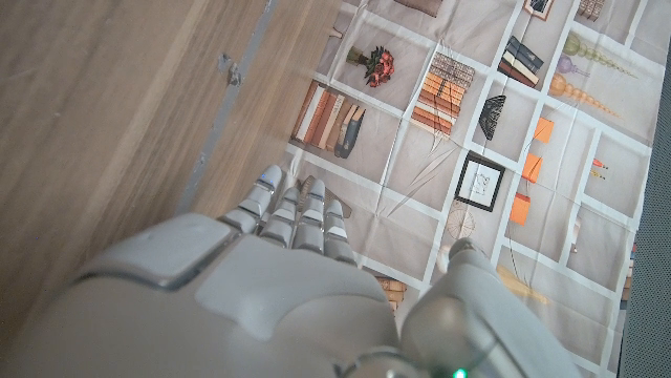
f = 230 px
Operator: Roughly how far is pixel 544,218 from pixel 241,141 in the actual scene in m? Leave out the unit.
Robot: 0.67
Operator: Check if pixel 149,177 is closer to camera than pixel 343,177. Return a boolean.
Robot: true
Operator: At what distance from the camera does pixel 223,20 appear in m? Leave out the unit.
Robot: 0.19
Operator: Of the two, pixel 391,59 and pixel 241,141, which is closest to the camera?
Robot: pixel 241,141
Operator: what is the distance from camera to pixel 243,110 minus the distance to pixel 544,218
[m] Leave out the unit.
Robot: -0.28
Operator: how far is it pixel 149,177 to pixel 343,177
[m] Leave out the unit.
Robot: 0.39
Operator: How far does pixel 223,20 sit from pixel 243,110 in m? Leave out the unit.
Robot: 0.09
